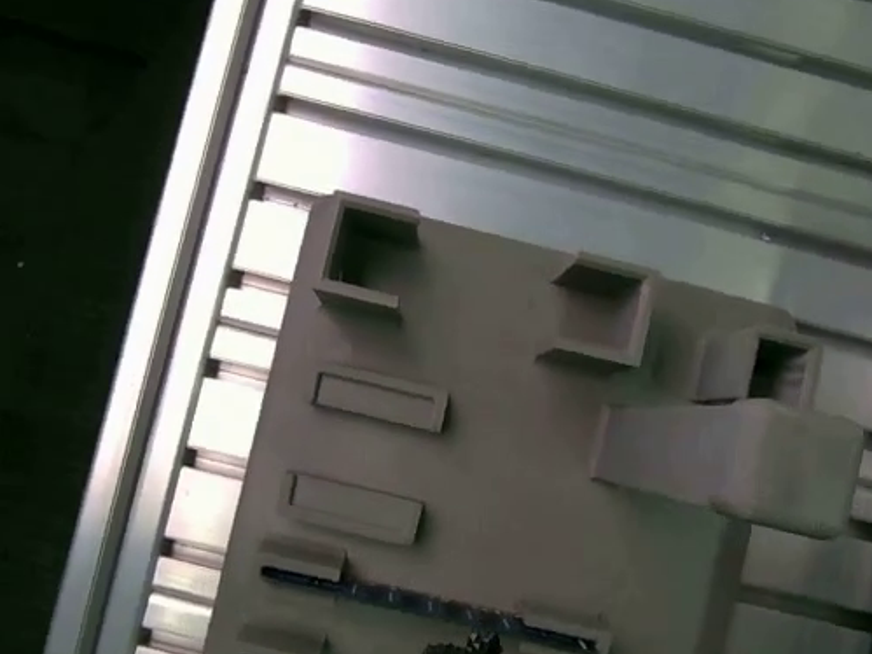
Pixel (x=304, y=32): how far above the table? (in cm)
0.0 cm
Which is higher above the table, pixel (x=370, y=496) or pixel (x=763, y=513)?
pixel (x=763, y=513)
